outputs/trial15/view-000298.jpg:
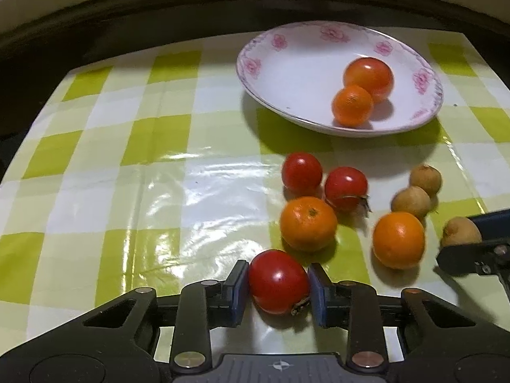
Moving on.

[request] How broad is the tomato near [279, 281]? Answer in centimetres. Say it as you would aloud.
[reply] three centimetres
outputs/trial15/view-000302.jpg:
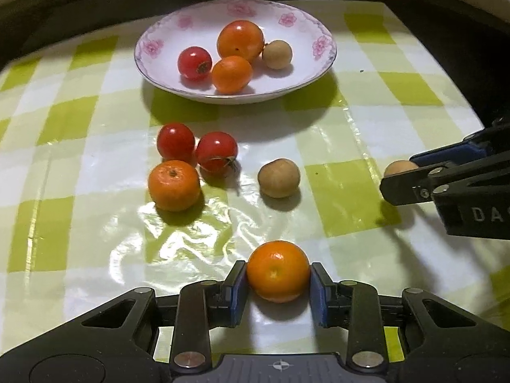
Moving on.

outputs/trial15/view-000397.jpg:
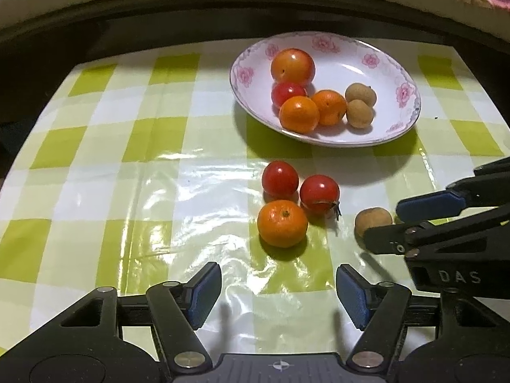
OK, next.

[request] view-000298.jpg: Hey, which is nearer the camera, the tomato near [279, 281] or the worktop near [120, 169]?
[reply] the tomato
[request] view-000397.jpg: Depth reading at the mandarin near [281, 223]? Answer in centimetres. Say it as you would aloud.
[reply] nineteen centimetres
